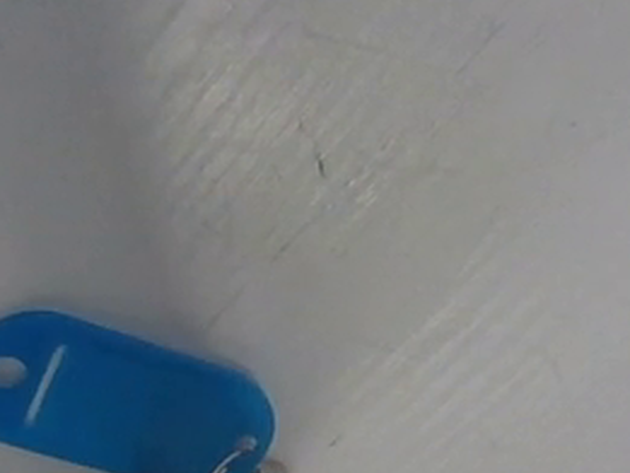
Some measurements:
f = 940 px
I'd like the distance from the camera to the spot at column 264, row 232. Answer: 13.5 cm
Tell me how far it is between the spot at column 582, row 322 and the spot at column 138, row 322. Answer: 7.5 cm
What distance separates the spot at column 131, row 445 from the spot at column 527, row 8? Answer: 8.2 cm
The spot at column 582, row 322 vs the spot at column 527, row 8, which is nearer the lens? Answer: the spot at column 527, row 8
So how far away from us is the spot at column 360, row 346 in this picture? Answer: 15.0 cm
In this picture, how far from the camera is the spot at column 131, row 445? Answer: 13.8 cm
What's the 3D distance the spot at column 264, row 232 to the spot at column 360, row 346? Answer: 2.7 cm
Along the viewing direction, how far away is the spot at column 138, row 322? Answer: 13.5 cm
